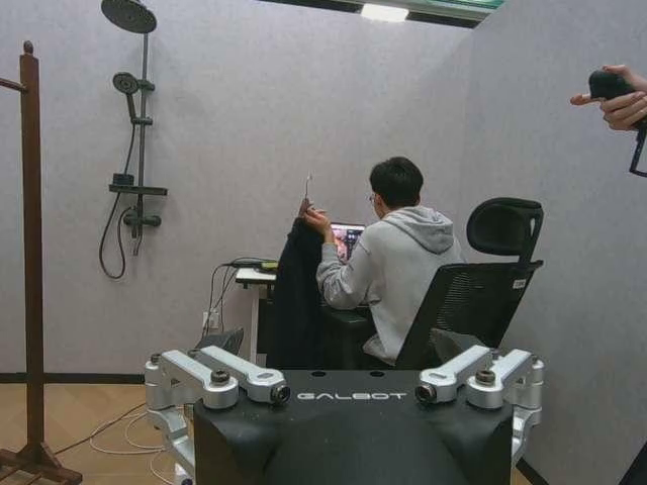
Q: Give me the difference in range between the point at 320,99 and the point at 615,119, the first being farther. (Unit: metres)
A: 1.58
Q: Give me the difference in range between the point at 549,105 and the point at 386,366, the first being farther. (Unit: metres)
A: 0.27
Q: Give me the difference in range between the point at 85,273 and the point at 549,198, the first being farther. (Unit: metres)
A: 0.58
